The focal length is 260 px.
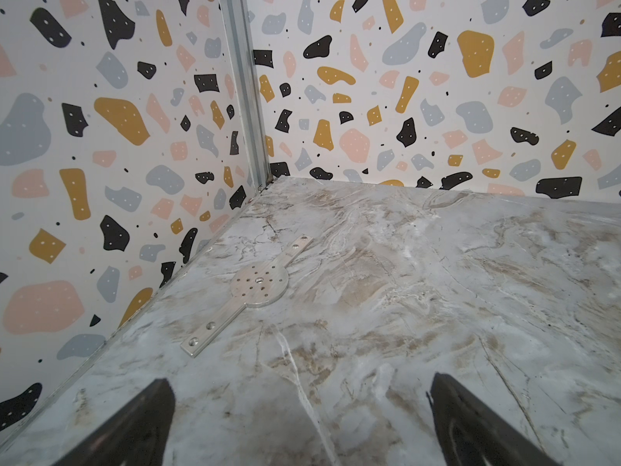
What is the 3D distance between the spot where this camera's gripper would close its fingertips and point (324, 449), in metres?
0.114

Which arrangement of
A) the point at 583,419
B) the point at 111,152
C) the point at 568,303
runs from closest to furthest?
the point at 583,419, the point at 568,303, the point at 111,152

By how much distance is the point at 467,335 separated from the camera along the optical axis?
23.2 cm

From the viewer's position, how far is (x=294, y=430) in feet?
0.589

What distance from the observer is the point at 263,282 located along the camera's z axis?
0.293m

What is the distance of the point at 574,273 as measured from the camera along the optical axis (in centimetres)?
28.6

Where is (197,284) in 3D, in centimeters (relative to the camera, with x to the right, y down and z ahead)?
(-13.5, 5.8, 30.4)

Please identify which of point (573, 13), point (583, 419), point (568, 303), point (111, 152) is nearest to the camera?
point (583, 419)

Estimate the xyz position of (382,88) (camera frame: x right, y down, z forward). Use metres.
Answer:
(0.117, -0.220, 0.442)

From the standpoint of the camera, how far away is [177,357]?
0.230 meters

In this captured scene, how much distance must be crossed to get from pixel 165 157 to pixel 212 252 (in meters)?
0.141

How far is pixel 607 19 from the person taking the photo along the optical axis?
337 mm

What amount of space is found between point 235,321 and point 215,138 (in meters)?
0.315

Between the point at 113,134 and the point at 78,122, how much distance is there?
0.034m

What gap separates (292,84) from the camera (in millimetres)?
478

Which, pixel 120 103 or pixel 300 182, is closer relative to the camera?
pixel 120 103

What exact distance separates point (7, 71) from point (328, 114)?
15.74 inches

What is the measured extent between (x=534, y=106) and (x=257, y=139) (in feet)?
1.481

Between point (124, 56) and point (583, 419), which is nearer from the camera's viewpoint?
point (583, 419)

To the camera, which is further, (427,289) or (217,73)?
(217,73)

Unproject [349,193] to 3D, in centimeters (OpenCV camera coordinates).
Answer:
(6.8, -6.2, 46.4)

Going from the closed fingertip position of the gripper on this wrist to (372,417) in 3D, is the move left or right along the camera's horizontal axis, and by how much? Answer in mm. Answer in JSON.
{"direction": "right", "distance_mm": 48}

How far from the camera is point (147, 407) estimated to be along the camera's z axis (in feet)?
0.246

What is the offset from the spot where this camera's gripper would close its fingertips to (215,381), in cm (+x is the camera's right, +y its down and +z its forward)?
(-7.6, 6.1, 11.9)

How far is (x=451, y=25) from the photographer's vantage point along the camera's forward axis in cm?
38.0

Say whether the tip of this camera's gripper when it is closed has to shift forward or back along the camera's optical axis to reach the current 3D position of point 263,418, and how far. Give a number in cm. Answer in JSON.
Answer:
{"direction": "forward", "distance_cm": 9.5}

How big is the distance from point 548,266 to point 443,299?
0.443ft
